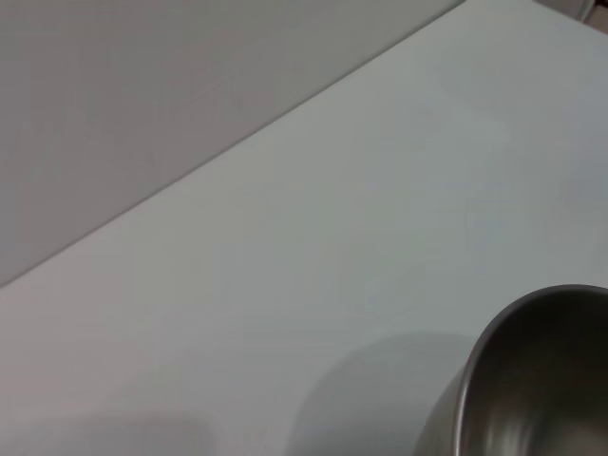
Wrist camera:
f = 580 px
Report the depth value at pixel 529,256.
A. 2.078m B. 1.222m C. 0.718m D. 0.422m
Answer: D
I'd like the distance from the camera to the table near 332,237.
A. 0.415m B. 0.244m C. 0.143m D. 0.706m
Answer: A
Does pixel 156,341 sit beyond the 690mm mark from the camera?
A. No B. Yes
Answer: A
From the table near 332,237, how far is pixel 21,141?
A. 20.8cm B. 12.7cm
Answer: A
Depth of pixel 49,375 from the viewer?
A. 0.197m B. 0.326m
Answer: B
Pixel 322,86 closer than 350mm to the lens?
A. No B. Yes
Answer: A
